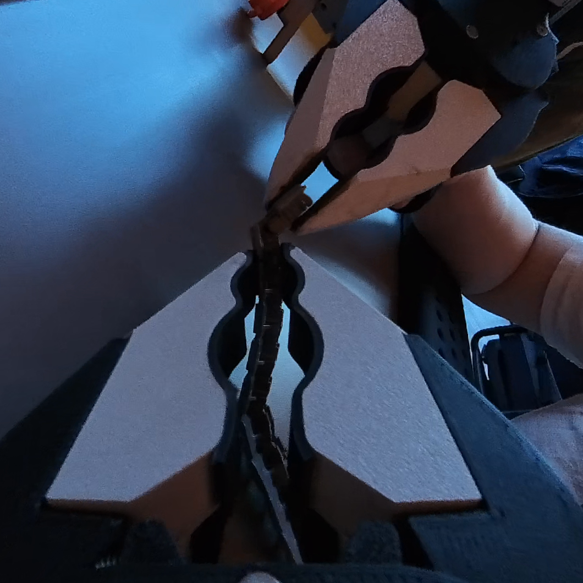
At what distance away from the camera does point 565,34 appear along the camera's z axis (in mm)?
877

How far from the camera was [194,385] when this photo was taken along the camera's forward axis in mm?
83

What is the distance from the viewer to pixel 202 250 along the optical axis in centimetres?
18.1

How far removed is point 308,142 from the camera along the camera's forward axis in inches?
5.81

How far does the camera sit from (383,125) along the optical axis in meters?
0.214

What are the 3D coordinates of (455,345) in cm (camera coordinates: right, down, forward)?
(12.8, 4.1, 35.3)

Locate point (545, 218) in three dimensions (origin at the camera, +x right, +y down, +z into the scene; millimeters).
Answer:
(674, -197, 1209)

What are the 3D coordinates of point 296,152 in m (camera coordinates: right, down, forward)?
(0.001, -0.047, 0.148)

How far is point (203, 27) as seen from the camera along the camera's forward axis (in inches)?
9.96

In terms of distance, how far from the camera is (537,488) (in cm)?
6.7

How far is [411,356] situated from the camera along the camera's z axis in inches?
3.57

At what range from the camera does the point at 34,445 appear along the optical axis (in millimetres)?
71

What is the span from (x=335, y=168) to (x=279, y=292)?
4.98 inches
